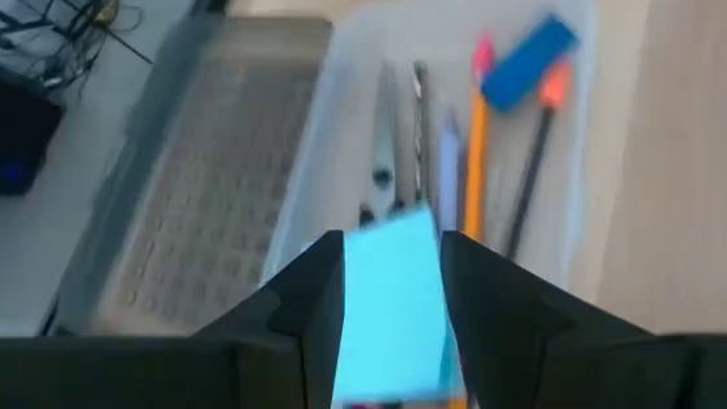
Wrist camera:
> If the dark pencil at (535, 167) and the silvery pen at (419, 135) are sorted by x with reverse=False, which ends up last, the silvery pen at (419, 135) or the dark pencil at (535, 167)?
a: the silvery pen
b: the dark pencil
b
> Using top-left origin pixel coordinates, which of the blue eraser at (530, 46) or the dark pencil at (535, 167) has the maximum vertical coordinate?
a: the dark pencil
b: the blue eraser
a
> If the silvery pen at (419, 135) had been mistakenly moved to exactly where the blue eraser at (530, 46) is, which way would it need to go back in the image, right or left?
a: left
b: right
a
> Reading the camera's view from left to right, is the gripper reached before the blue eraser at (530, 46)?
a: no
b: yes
b
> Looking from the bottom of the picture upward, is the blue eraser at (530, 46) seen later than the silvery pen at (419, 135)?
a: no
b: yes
b
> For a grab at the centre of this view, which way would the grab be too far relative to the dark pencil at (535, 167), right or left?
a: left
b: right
a
